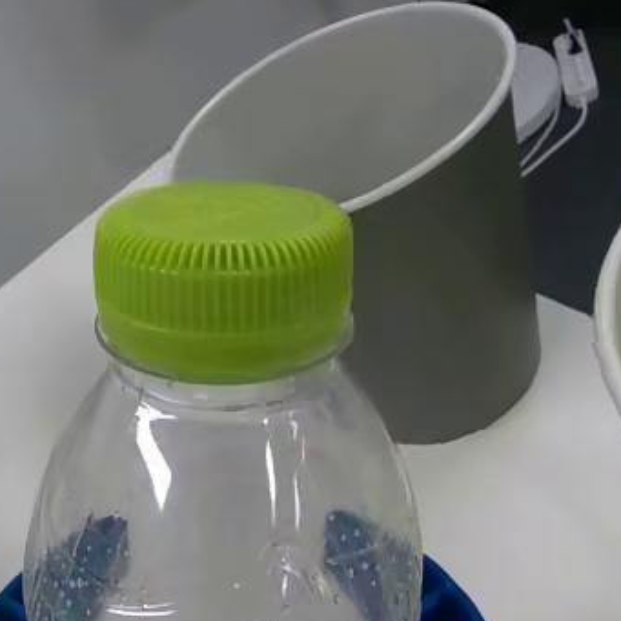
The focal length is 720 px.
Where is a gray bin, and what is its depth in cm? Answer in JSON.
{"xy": [437, 261], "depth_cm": 36.9}
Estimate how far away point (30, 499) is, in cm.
63.8
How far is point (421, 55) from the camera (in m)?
0.457
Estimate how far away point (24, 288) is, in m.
0.916
